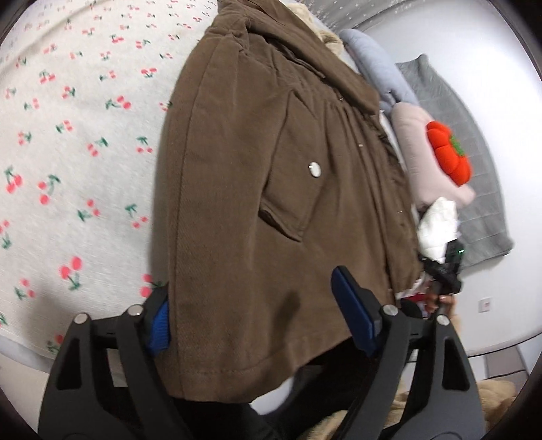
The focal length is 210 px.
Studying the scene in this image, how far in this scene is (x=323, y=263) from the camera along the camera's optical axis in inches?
6.42

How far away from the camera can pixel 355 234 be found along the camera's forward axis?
211 mm

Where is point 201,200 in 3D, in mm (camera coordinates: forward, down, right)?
(94, -8, -30)

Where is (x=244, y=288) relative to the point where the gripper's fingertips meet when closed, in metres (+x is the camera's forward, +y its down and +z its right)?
(-0.031, 0.000, -0.010)

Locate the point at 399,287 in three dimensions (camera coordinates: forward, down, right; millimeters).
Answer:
(286, 117, 227)

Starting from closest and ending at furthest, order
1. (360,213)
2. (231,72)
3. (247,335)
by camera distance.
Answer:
(247,335) → (231,72) → (360,213)

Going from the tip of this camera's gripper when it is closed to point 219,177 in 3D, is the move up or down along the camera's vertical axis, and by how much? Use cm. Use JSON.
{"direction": "up", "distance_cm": 5.6}

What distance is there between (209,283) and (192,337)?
0.084ft

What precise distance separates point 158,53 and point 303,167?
0.167 metres

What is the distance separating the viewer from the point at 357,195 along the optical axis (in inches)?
9.35

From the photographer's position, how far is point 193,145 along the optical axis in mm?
98

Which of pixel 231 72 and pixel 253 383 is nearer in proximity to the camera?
pixel 253 383

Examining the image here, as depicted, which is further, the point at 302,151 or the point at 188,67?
the point at 302,151

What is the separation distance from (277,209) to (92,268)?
11.8cm

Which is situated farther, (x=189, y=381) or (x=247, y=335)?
(x=247, y=335)

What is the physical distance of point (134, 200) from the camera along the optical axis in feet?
0.305

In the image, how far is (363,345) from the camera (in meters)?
0.068

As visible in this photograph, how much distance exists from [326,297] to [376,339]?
0.089 meters

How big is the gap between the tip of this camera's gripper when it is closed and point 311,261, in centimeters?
4.3

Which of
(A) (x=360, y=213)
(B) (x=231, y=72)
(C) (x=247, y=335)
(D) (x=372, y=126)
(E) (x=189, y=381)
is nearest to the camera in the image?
(E) (x=189, y=381)

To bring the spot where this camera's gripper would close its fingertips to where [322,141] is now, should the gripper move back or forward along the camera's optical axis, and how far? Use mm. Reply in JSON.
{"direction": "forward", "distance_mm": 85}

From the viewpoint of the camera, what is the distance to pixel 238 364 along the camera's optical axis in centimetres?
8.6

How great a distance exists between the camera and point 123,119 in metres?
0.095

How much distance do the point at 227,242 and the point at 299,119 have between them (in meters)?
0.155

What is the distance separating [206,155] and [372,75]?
123.3cm

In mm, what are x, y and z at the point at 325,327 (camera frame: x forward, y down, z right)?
(139, 83, 46)

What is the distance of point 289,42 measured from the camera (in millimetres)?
234
